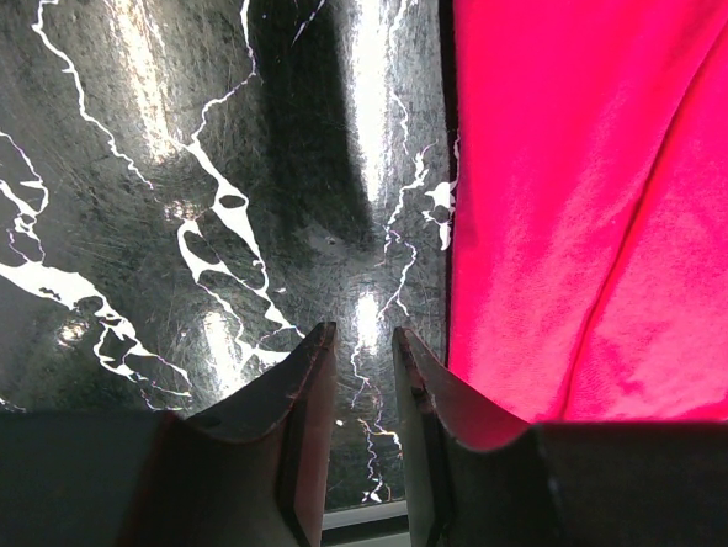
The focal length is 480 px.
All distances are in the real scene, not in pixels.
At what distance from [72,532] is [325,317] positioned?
151 millimetres

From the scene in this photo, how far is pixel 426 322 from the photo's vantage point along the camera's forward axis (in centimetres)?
19.0

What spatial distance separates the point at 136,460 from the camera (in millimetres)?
33

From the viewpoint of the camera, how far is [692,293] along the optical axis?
19.4cm

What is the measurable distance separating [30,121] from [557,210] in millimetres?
154

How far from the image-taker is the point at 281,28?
4.69 inches

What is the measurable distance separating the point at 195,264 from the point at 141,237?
1.8cm

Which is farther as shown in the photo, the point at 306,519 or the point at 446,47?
the point at 446,47

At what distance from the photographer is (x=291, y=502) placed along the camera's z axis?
0.247 feet

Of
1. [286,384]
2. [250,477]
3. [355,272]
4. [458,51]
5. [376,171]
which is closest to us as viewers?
[250,477]

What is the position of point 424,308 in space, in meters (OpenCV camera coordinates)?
(0.023, 0.014, 0.186)

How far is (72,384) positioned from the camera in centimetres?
17.9

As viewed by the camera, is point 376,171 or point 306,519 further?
point 376,171

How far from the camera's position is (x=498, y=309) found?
0.183m

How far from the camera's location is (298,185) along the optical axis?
146 mm

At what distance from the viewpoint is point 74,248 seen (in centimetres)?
14.5

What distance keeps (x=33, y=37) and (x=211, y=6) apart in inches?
1.62

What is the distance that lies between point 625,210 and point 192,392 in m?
0.175

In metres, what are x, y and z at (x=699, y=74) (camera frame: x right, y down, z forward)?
(0.096, -0.057, 0.135)

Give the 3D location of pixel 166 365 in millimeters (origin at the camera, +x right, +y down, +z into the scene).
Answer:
(-74, 35, 181)

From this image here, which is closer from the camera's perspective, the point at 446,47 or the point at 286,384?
the point at 286,384

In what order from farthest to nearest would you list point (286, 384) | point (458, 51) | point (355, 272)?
point (355, 272) → point (458, 51) → point (286, 384)

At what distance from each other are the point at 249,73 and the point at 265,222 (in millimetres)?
45
